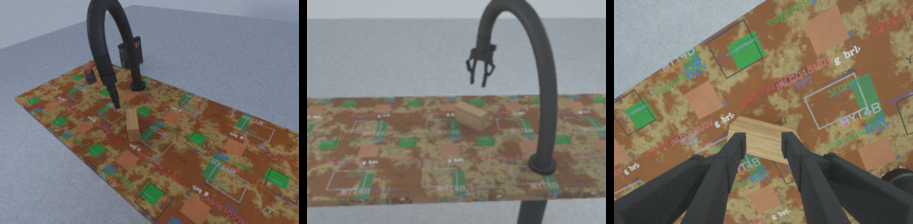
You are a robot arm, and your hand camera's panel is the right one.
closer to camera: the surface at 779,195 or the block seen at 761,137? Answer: The block seen at 761,137.
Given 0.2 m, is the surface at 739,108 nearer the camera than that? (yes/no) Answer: No.
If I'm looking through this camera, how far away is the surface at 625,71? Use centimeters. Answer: About 103.8 cm.
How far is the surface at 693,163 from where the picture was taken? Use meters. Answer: About 0.071 m.
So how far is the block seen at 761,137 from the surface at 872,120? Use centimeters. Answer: About 24.1 cm.
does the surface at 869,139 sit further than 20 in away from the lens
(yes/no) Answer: No.
